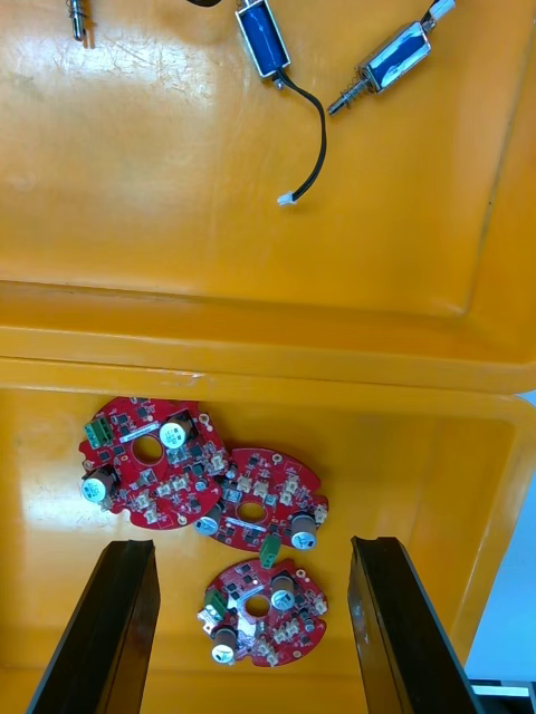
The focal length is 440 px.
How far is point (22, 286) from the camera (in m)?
0.24
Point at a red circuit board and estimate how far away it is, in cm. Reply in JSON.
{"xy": [168, 492], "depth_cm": 26.9}
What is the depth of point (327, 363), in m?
0.20
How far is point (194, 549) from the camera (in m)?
0.31
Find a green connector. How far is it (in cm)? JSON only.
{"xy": [268, 551], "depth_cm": 29.4}
